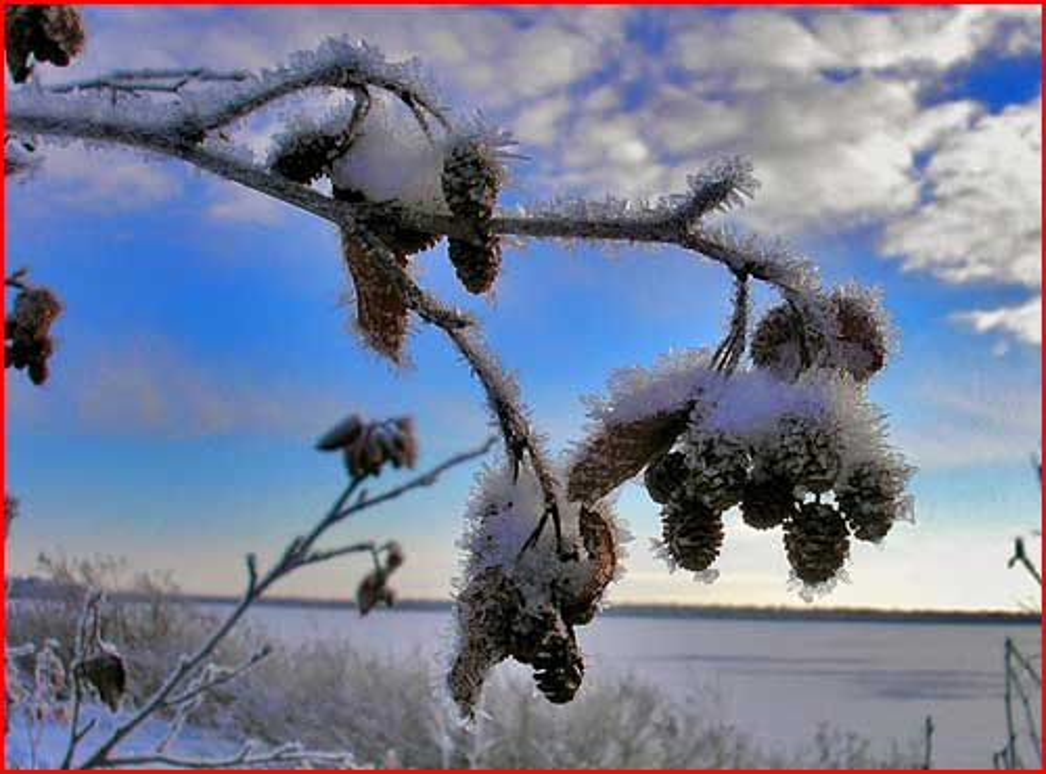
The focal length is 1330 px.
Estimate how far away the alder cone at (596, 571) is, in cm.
28.4
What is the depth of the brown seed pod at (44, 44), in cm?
48.7
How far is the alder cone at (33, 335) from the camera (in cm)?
63.9
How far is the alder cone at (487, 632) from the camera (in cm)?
27.8
